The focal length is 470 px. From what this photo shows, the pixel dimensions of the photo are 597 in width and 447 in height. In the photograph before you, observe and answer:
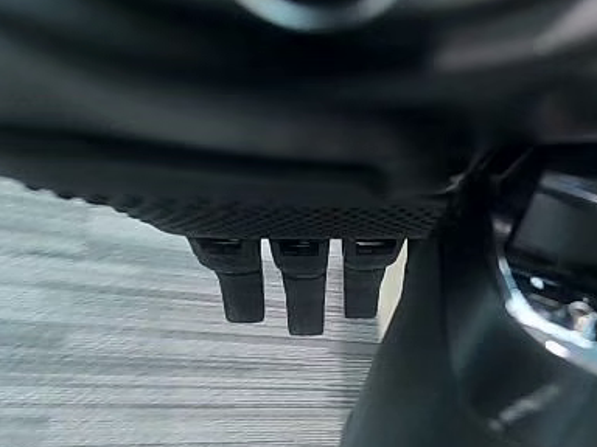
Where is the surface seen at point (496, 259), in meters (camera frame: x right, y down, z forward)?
(0.027, 0.005, 0.062)

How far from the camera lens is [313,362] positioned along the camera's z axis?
61.4cm

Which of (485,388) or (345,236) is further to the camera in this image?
(345,236)

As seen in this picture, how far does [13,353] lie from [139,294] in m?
0.143

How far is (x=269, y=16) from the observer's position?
2.01 inches

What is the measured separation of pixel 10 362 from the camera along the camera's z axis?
0.552 meters

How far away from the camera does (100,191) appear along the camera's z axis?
0.069 metres

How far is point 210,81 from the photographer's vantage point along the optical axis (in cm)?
5.5

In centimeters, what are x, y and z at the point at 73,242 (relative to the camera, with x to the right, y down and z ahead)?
(-27.2, 2.7, 61.9)

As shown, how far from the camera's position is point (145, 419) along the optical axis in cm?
54.9

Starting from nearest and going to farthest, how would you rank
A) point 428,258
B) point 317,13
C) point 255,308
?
point 317,13 < point 428,258 < point 255,308

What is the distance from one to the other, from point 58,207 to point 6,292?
0.387 feet

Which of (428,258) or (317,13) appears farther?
(428,258)

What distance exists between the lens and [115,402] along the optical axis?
55.1 cm

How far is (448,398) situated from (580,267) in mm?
27

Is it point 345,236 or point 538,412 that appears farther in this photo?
point 345,236

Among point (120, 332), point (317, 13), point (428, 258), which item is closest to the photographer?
point (317, 13)

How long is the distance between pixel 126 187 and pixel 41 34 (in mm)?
21

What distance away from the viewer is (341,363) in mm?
622

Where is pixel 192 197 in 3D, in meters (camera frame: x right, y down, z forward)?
(-0.015, -0.003, 0.072)

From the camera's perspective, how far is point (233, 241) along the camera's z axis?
108mm

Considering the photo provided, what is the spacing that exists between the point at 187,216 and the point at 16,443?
0.572 metres
